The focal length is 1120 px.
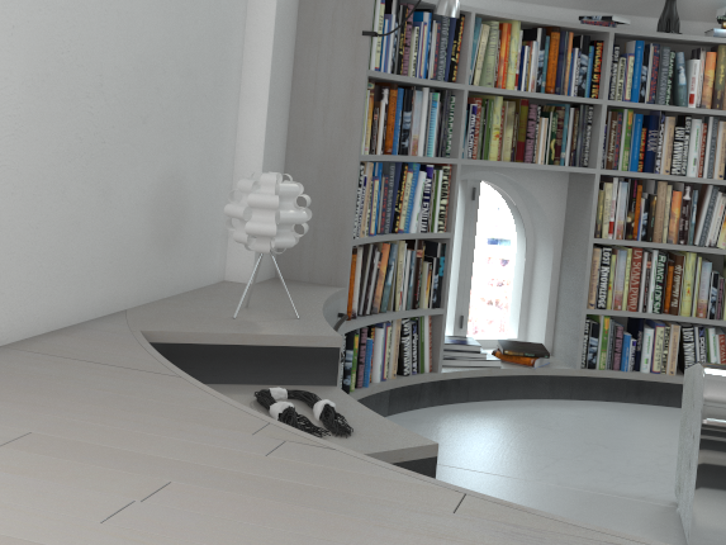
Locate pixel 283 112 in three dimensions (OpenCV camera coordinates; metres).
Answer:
(-0.35, -0.71, 4.92)

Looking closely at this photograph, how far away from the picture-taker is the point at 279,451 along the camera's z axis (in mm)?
2539

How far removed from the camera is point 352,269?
17.0 feet

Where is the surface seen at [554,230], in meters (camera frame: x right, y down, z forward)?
(1.10, -0.25, 6.50)

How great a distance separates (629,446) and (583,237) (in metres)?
1.28

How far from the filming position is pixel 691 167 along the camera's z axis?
6.25 meters

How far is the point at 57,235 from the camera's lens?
11.5 ft

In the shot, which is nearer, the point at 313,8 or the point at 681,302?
the point at 313,8

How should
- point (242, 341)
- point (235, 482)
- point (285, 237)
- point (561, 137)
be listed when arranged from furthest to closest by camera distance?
point (561, 137)
point (285, 237)
point (242, 341)
point (235, 482)

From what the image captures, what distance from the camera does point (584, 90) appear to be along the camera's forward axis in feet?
20.1

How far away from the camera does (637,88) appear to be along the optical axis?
615 cm

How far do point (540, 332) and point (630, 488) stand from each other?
1.87m

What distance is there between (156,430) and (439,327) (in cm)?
334

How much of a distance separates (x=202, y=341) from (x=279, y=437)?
1.16 meters

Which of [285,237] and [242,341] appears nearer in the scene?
[242,341]

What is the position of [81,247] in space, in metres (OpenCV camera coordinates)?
(-0.92, -0.08, 3.65)

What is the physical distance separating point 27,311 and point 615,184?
12.3ft

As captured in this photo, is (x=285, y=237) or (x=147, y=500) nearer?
(x=147, y=500)

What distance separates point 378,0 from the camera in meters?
4.95

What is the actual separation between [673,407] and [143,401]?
4210mm

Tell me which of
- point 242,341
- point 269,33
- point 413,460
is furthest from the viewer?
point 269,33

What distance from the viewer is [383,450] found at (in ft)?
10.6

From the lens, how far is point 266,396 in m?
3.55
